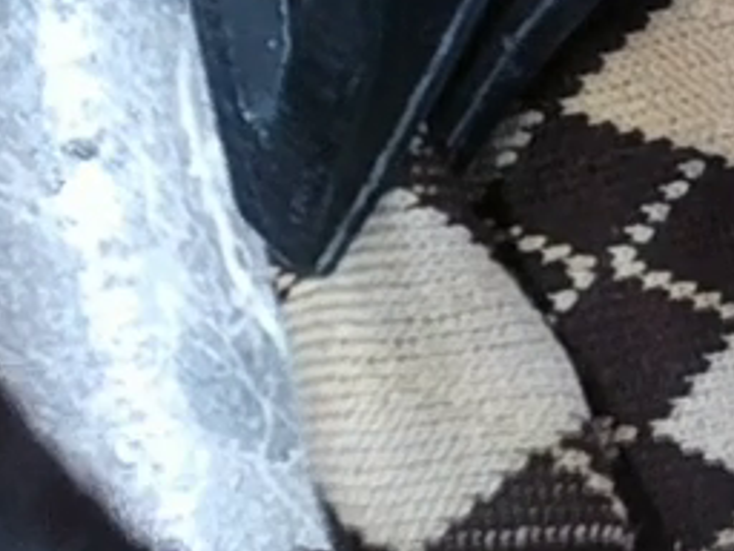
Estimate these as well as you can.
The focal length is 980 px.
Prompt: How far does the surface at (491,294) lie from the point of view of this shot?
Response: 0.098 meters.

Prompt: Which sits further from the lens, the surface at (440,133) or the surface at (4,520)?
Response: The surface at (4,520).

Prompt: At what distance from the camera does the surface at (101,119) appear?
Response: 0.129 meters.

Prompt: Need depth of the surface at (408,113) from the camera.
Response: 0.087 meters.

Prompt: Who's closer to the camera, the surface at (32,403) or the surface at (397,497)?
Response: The surface at (397,497).

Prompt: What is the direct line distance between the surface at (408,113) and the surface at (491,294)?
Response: 0.021 meters.

